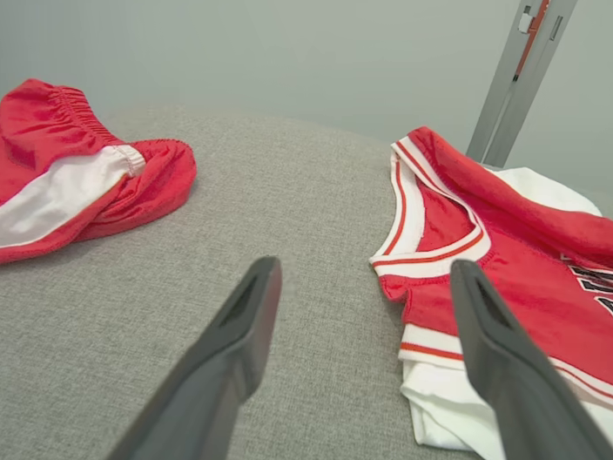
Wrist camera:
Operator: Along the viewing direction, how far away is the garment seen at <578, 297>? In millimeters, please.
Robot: 254 millimeters.
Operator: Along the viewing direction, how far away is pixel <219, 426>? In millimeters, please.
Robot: 71 millimeters.
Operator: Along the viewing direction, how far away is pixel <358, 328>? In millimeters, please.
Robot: 231 millimeters.
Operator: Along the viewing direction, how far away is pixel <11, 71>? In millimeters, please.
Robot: 885 millimeters.
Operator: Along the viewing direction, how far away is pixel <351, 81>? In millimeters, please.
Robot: 741 millimeters.
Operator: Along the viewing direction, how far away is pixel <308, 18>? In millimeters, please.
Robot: 704 millimeters.
